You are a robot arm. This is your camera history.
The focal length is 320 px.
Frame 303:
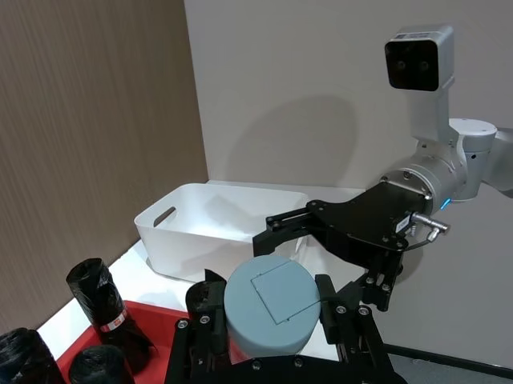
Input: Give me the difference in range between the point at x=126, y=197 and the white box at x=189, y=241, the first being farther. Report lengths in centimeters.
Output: 15.6
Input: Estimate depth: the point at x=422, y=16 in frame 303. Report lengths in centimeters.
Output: 68.7
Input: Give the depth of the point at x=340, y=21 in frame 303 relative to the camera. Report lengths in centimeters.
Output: 73.7
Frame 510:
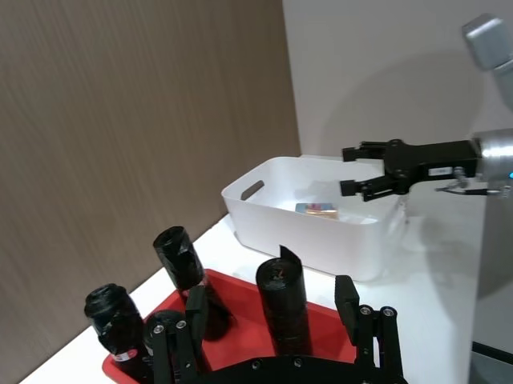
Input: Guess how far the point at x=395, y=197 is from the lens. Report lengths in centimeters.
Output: 58.2
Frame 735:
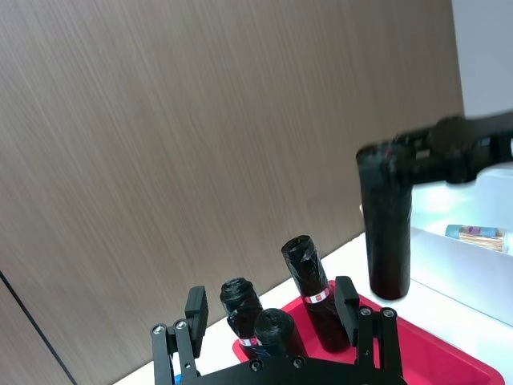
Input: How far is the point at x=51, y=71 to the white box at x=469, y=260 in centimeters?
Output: 59.8
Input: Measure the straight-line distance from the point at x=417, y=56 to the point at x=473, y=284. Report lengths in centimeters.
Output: 52.4
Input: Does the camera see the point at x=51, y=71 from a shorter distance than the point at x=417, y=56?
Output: Yes.
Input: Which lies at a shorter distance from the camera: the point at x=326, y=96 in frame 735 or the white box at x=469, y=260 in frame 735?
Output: white box at x=469, y=260 in frame 735
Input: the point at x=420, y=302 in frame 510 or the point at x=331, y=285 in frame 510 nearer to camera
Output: point at x=420, y=302 in frame 510
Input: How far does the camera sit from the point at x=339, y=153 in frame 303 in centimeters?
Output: 86.5
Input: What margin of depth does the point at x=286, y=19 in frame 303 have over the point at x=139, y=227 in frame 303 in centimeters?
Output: 21.9
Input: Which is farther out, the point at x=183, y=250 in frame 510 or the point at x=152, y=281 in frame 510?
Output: point at x=152, y=281 in frame 510
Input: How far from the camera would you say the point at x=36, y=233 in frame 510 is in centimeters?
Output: 42.1
